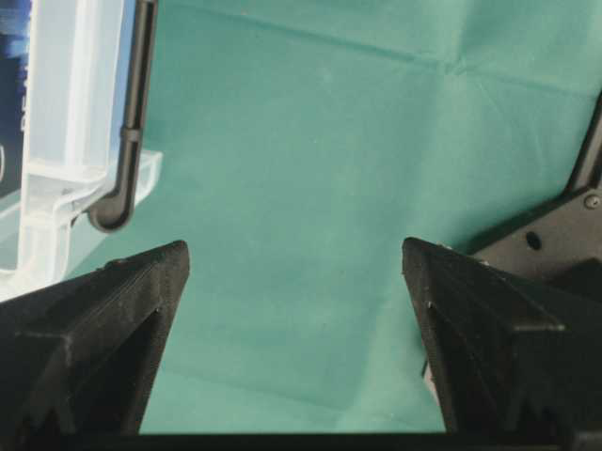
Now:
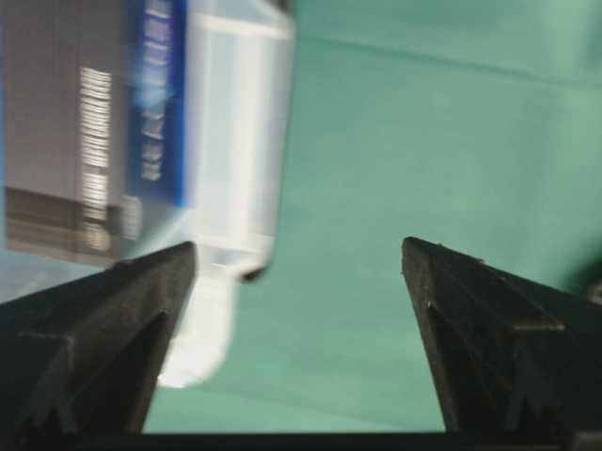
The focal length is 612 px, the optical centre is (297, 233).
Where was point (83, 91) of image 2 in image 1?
out of view
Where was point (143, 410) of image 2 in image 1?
on the gripper
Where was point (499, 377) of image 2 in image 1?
on the gripper
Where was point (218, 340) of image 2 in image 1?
[52, 273]
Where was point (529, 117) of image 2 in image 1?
[413, 99]
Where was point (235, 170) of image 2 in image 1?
[66, 102]
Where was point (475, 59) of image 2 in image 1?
[363, 39]
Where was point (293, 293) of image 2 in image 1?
hidden
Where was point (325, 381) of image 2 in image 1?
[216, 351]
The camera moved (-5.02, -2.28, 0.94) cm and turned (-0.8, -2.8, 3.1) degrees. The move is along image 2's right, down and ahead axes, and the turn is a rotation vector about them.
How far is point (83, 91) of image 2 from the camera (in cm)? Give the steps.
In image 1: out of view, so can't triangulate
Estimated depth ≈ 24.2 cm
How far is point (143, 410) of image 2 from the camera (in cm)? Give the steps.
In image 1: it moves with the camera, so can't triangulate
Estimated depth ≈ 12.2 cm
